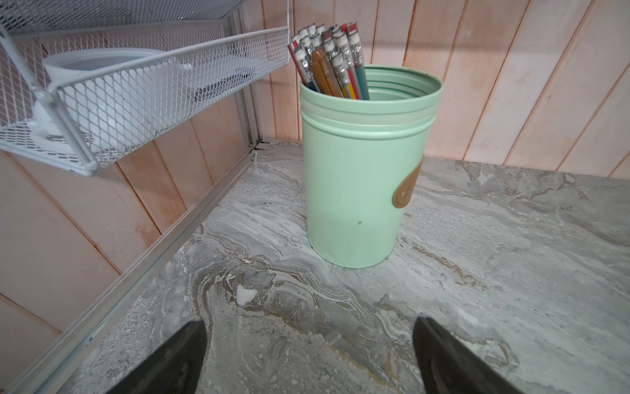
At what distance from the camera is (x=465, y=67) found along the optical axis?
344 mm

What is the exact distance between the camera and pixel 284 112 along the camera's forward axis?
45.7 cm

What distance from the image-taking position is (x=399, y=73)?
0.676 feet

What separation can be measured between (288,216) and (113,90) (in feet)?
0.648

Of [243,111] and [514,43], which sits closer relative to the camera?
[514,43]

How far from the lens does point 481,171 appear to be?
34.3 cm

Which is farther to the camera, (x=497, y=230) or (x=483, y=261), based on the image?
(x=497, y=230)

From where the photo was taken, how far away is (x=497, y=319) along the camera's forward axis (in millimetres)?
188

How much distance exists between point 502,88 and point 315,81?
359 millimetres

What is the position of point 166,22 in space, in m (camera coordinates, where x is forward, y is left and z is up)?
(0.274, 0.178, 0.209)

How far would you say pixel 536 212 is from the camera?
0.909ft

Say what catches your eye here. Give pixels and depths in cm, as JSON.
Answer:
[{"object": "green pencil cup", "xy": [355, 176], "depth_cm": 16.6}]

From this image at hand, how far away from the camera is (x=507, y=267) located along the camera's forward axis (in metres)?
0.224

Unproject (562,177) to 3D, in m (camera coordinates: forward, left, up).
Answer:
(0.325, -0.372, 0.034)

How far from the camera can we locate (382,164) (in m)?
0.158

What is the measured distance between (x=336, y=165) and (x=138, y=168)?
0.264 m

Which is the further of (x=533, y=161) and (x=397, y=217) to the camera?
(x=533, y=161)

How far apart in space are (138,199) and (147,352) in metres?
0.186
